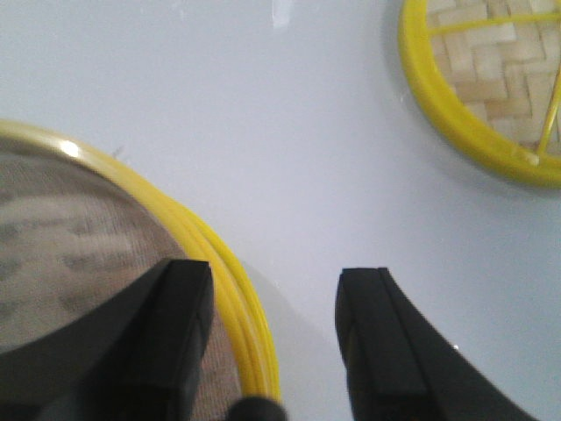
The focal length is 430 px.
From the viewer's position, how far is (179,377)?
0.074m

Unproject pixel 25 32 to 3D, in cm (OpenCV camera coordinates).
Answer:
(-18.2, -11.3, 30.8)

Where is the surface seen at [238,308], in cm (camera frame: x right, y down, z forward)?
(-2.0, 5.4, 19.9)

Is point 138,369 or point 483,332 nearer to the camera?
point 138,369

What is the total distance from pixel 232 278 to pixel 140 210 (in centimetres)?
6.0

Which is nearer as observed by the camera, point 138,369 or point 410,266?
point 138,369

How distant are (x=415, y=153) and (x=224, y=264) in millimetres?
170

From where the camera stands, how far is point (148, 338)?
0.270ft

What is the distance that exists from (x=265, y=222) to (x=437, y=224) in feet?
0.387

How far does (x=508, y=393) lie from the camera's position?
0.266 m

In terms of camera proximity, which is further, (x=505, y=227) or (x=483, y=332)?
(x=505, y=227)

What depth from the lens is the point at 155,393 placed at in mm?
72

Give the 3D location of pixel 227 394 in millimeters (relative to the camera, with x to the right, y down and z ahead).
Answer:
(-25, 94, 200)

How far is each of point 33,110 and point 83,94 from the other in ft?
0.110

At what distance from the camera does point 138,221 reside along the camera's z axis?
0.223 meters

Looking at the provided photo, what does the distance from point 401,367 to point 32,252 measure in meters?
0.209

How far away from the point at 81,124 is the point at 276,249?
156mm

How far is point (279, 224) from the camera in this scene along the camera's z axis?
28.3 cm

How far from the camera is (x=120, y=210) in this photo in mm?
223

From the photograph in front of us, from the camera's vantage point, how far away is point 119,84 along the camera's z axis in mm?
303

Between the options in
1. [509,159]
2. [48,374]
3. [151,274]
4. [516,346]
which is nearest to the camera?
[48,374]

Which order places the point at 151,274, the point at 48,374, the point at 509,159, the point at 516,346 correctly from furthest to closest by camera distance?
the point at 509,159 → the point at 516,346 → the point at 151,274 → the point at 48,374

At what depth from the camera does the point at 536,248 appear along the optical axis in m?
0.297
